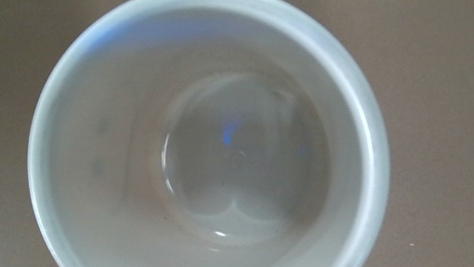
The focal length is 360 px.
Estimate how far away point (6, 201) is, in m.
0.184
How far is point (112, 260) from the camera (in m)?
0.110
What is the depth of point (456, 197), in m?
0.174
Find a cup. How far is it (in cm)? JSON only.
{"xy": [209, 144], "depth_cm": 17.6}
